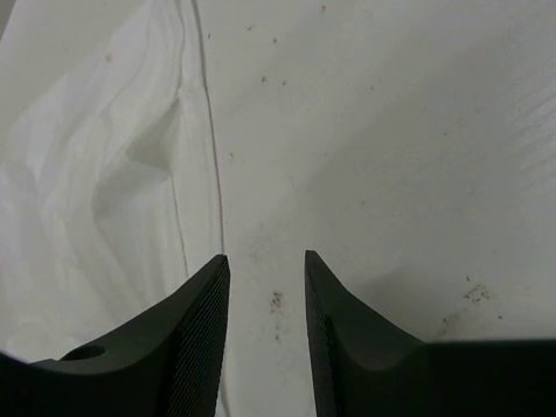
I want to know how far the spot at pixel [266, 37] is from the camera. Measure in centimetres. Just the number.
22.7
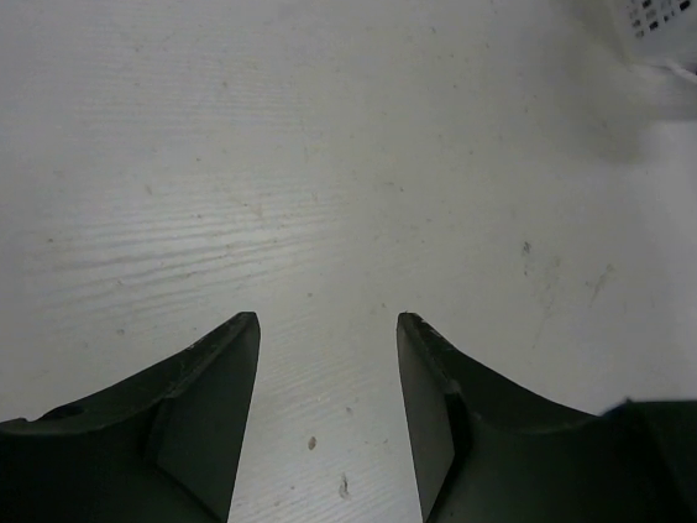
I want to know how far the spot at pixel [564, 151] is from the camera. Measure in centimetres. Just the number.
38.0
